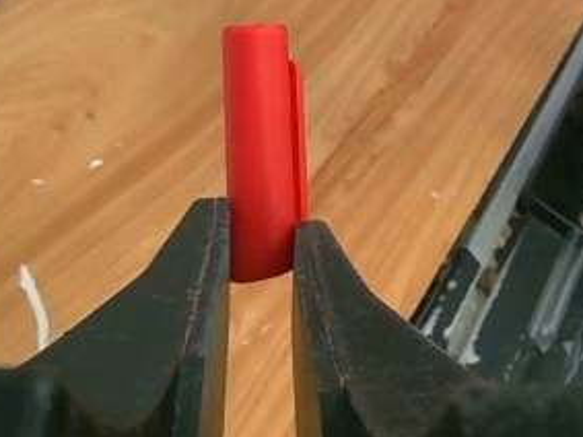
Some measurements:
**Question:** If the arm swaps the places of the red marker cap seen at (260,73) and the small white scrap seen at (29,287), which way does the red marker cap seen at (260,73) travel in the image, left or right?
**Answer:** left

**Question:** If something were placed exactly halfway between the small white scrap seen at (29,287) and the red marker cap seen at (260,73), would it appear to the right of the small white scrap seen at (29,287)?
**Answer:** yes

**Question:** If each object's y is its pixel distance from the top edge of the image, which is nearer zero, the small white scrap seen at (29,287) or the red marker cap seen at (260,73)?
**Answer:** the red marker cap

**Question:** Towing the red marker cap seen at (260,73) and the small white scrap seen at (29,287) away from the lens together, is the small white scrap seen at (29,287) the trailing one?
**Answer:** no

